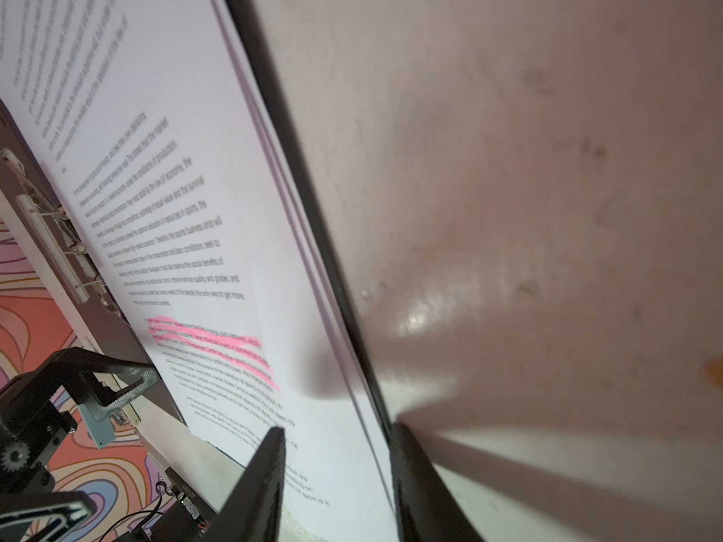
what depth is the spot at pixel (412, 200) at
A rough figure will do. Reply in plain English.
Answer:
The distance from the camera to the spot at pixel (412, 200) is 0.06 m.
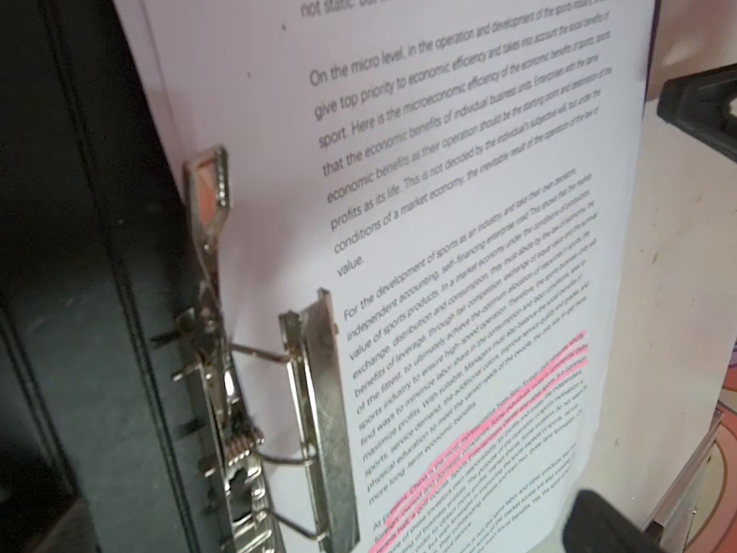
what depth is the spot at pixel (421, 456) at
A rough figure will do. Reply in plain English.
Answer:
The distance from the camera to the spot at pixel (421, 456) is 0.18 m.
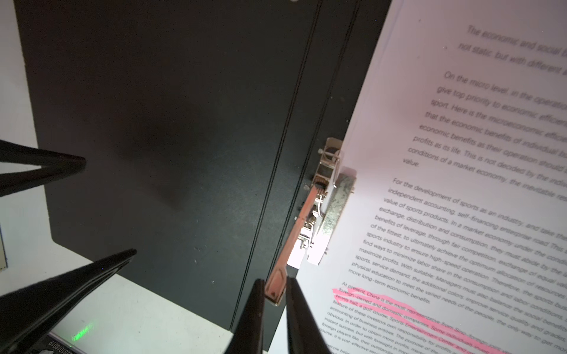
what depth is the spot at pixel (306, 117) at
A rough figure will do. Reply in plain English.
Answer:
The distance from the camera to the spot at pixel (306, 117) is 0.13 m.
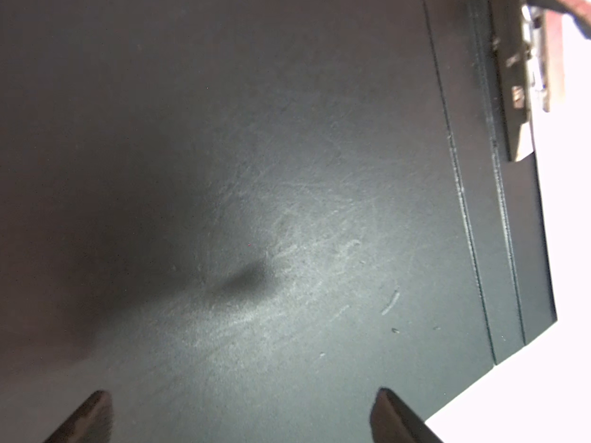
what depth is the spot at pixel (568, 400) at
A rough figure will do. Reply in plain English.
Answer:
The distance from the camera to the spot at pixel (568, 400) is 0.24 m.
